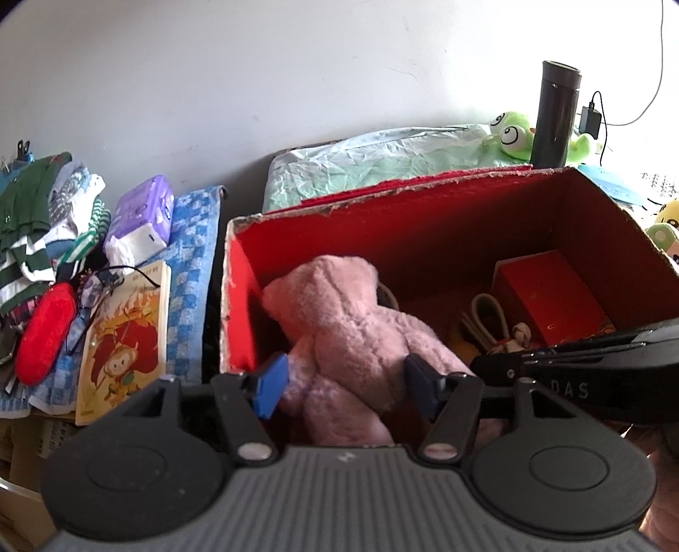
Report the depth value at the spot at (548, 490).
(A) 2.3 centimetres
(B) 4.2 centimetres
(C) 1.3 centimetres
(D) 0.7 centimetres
B
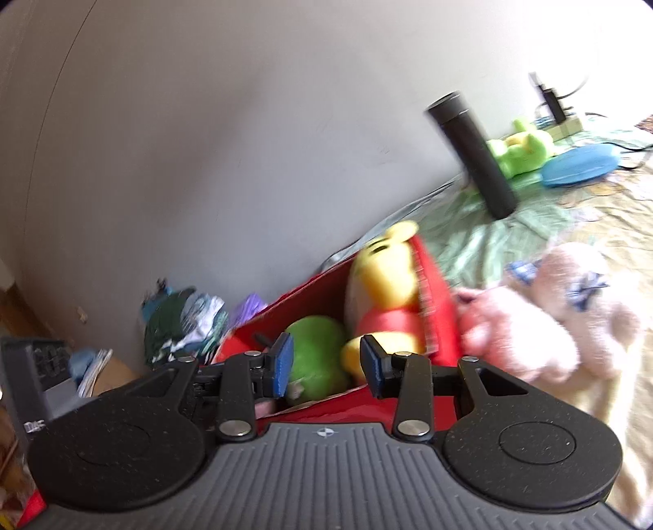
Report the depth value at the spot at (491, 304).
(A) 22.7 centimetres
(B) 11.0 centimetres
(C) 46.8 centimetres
A
